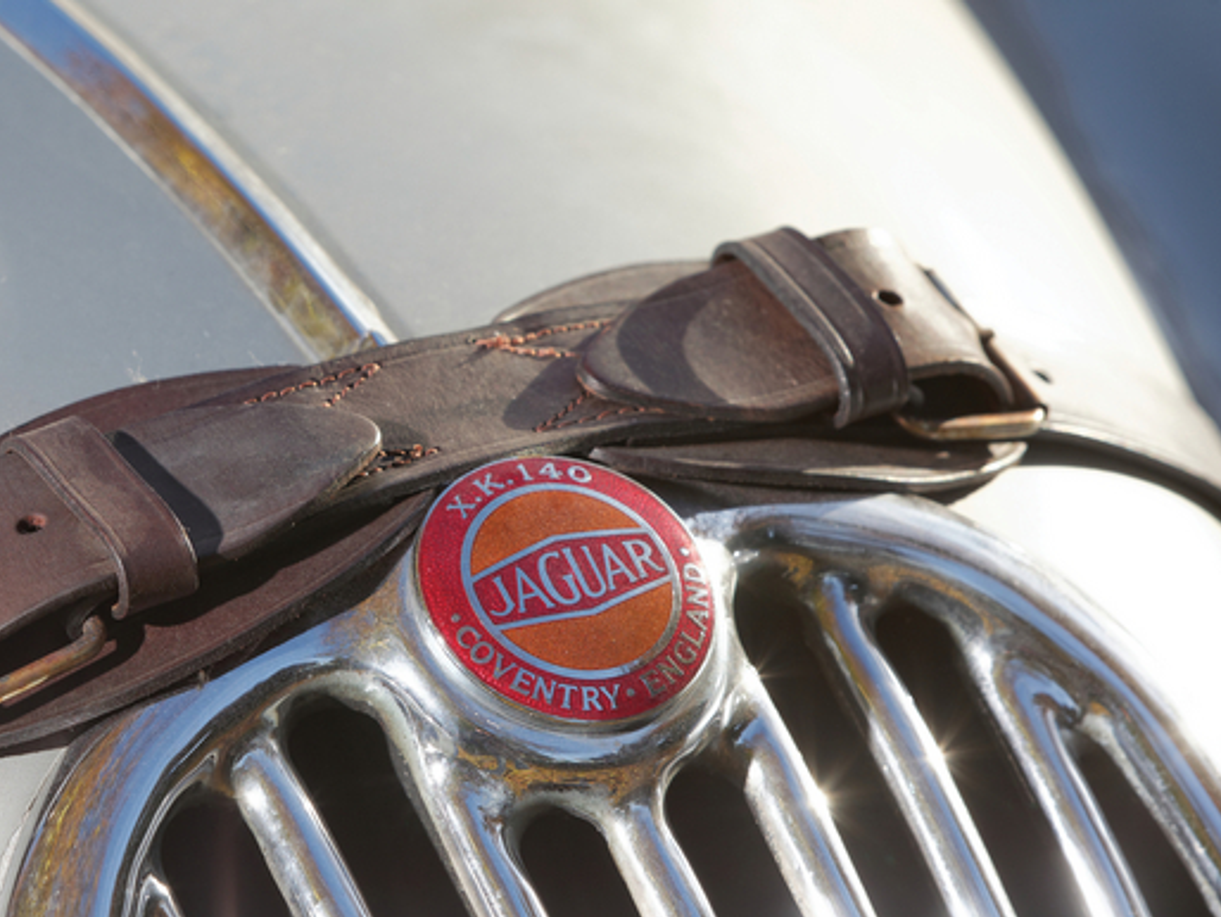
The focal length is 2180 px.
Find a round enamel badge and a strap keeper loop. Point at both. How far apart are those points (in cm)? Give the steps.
Round enamel badge: pixel (566, 587), depth ≈ 36.3 cm
Strap keeper loop: pixel (115, 511), depth ≈ 34.7 cm
Gap in the image plane ≈ 7.3 cm
Depth gap = 36.3 − 34.7 = 1.6 cm
Total distance = √(gap in the image plane² + depth gap²) = √(7.3² + 1.6²) = 7.5 cm
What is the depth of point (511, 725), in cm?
35.2
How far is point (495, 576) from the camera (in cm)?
36.2
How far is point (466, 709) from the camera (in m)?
0.352
